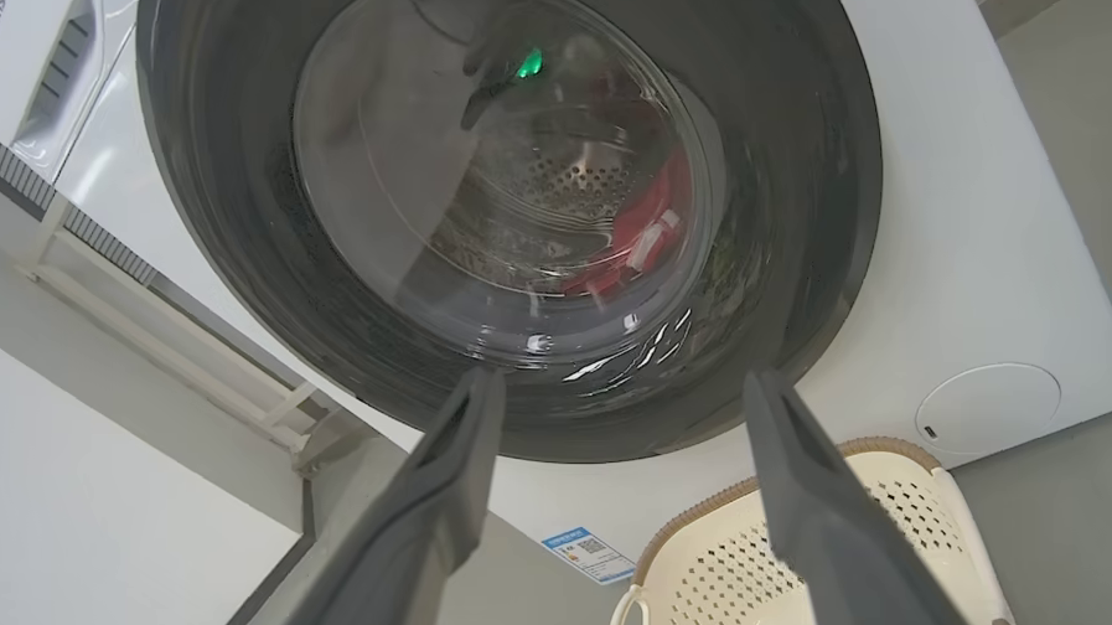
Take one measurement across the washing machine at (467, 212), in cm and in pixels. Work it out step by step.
Real span: about 69.0 cm
Opposite edges: (86, 212), (1070, 212)
Span in the image = 1070 - 86 = 984 px
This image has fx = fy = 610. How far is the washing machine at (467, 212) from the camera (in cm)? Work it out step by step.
Depth = focal length * real span / span in the image = 610 * 69.0 / 984 = 42.8 cm
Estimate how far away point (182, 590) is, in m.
1.408
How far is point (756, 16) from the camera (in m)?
0.284
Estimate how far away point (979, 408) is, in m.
0.473
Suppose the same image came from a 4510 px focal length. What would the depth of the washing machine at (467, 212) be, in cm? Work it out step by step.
Depth = focal length * real span / span in the image = 4510 * 69.0 / 984 = 316.2 cm
